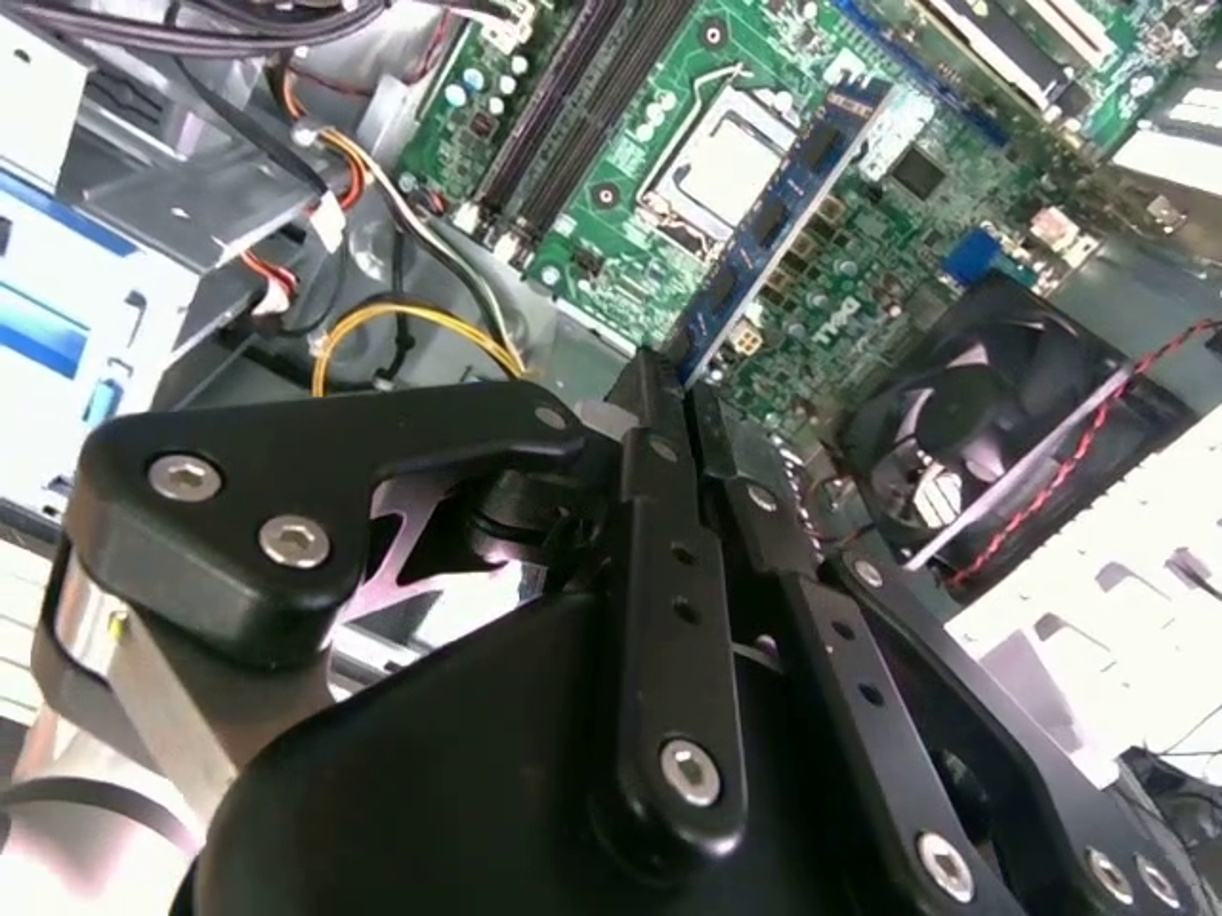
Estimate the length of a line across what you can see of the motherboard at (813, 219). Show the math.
Actual size: about 27.7 cm
Opposite edges: (449, 219), (1173, 219)
Size in the image = 1173 - 449 = 724 px
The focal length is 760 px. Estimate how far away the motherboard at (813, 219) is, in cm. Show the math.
Depth = focal length * actual size / size in the image = 760 * 27.7 / 724 = 29.1 cm
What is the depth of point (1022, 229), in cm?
32.3
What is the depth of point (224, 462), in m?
0.08
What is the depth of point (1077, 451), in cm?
21.9
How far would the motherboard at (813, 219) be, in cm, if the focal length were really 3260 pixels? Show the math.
Depth = focal length * actual size / size in the image = 3260 * 27.7 / 724 = 124.7 cm
